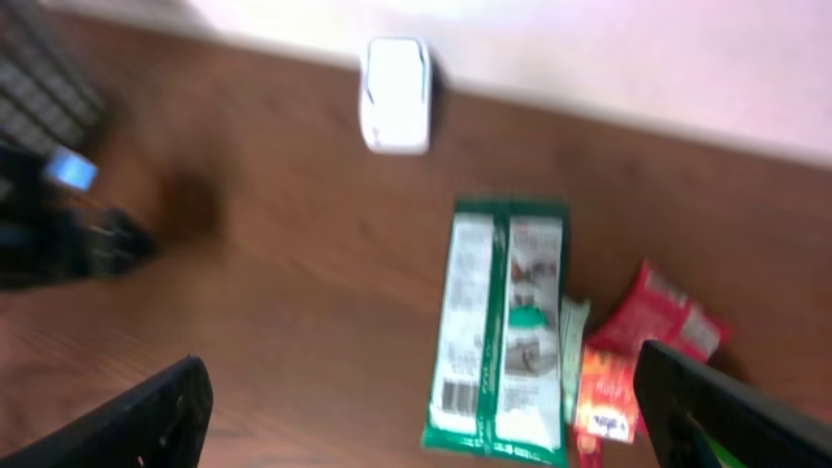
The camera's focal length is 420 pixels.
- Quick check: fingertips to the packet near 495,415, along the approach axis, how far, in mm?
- About 231 millimetres
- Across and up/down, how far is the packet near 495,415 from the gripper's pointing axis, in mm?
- Right 81 millimetres, down 266 millimetres
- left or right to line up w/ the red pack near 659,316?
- Right
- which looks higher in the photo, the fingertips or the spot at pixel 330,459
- The fingertips
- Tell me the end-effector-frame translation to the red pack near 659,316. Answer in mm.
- Right 264 millimetres, down 198 millimetres, forward 303 millimetres
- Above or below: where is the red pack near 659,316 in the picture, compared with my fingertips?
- Above
